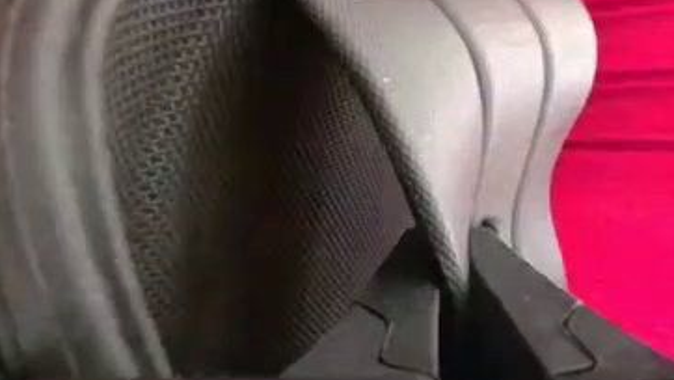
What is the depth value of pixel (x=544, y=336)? 0.065 meters
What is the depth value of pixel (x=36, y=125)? 0.082 meters
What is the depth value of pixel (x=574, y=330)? 0.066 meters
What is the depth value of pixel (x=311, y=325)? 0.138 meters
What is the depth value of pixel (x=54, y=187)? 0.081 meters
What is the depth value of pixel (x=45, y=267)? 0.081 meters
